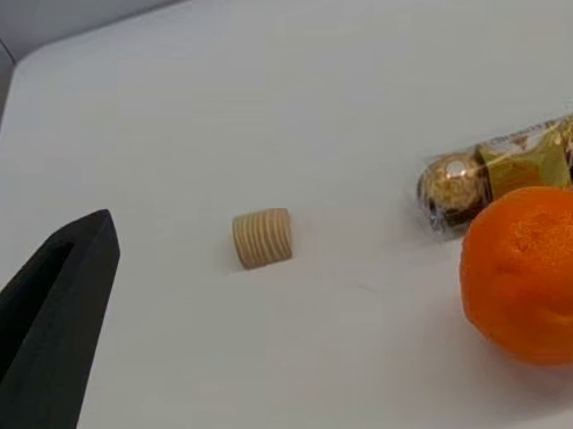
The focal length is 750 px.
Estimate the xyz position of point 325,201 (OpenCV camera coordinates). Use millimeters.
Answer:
(24, -7, 447)

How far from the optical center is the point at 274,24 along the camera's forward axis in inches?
23.46

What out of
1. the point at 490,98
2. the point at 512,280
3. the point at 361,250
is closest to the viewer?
the point at 512,280

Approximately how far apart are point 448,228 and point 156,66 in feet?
1.003

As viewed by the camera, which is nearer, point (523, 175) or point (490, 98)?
point (523, 175)

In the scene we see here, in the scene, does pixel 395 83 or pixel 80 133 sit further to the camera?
pixel 80 133

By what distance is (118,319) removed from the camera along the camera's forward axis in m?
0.433

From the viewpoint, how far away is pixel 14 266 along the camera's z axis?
49.2cm

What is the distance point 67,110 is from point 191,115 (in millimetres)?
115

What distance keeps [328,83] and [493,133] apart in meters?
0.132

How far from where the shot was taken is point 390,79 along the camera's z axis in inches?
19.94

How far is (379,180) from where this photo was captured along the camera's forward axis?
1.455 ft

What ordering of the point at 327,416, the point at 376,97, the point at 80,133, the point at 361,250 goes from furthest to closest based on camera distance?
the point at 80,133, the point at 376,97, the point at 361,250, the point at 327,416

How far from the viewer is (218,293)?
1.388ft

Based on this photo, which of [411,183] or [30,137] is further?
[30,137]

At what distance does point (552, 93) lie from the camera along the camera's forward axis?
450 millimetres

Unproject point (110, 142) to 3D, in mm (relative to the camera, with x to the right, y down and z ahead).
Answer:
(-125, -51, 555)

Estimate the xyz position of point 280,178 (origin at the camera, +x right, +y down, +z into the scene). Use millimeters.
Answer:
(-2, -22, 472)

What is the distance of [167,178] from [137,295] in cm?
9.6

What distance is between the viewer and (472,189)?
1.259ft

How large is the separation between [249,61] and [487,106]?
19.5 centimetres

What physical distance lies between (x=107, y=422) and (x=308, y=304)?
0.393ft

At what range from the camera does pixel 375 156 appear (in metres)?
0.459
